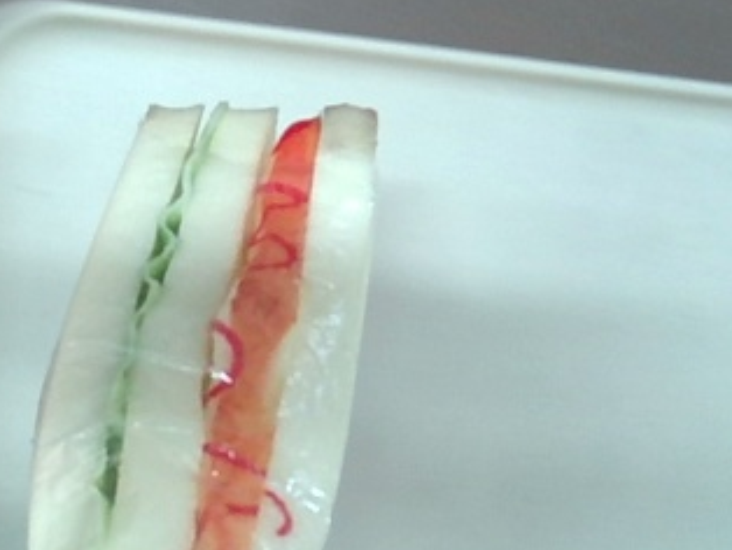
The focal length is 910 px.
(1) Would you say the wrapped sandwich @ (201, 469) sits under 8 cm away from the camera?
Solution: No.
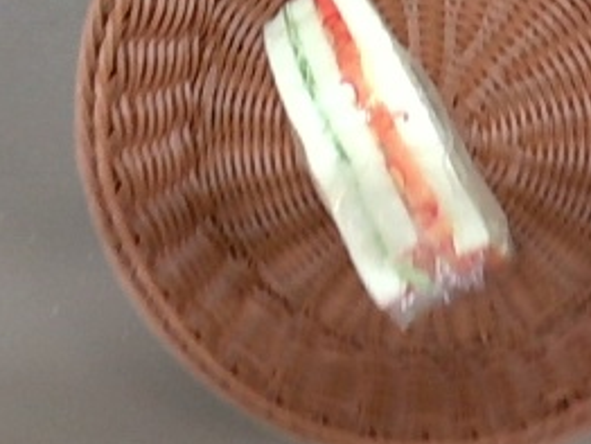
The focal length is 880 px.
(2) Would you say the sandwich @ (377, 145) sits under 13 cm away from the camera?
Solution: No.
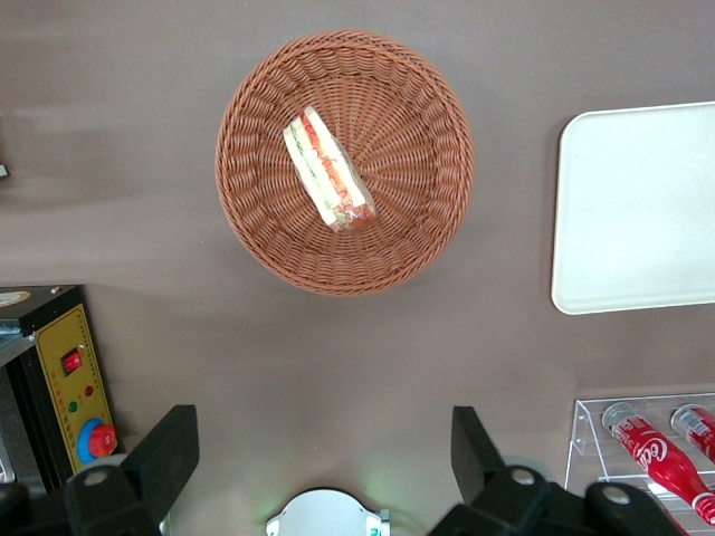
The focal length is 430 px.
(3) Would you say the spot at (198, 380) sits under 120 cm away from the camera?
Solution: Yes.
